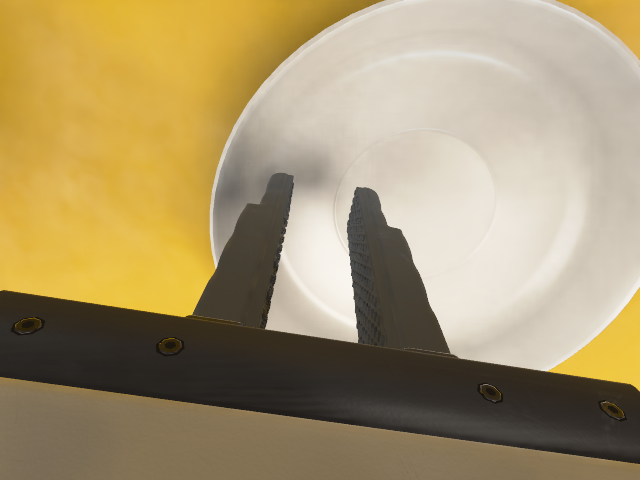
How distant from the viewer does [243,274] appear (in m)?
0.114

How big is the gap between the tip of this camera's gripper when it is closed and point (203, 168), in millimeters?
80

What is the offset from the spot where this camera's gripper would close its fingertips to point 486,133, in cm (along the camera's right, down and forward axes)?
(8.9, -3.8, 0.9)

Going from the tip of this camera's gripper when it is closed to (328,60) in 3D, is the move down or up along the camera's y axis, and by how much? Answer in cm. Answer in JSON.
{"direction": "up", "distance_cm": 5.8}

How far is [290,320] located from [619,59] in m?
0.202

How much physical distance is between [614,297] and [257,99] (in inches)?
8.18

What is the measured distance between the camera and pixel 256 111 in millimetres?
172

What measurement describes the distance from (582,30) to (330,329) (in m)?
0.198

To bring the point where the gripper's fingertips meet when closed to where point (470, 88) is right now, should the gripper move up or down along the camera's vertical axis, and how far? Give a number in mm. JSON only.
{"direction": "up", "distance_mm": 57}

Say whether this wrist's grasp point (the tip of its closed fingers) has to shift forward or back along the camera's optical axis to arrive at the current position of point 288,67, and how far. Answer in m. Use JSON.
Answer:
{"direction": "back", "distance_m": 0.046}

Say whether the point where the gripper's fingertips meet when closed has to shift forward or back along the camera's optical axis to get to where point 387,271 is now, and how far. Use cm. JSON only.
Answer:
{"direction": "back", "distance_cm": 7.8}

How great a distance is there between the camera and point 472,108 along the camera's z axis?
0.209 m

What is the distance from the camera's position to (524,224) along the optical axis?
23.8 centimetres

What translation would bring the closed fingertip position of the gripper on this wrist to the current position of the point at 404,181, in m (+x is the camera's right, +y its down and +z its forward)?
(0.048, -0.015, 0.026)

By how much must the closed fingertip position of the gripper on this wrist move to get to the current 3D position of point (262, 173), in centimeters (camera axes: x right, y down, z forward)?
(-3.1, -1.6, 0.6)

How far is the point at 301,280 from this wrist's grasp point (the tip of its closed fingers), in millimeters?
64

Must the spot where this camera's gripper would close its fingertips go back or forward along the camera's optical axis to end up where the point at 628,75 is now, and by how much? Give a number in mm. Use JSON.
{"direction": "back", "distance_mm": 43}

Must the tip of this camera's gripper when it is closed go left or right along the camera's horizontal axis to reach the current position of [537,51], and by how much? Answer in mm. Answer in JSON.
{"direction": "right", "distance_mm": 95}

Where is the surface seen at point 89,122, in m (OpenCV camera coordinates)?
(-0.130, -0.066, 0.228)

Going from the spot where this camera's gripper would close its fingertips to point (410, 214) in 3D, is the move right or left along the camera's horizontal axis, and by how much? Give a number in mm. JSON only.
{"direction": "right", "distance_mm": 54}
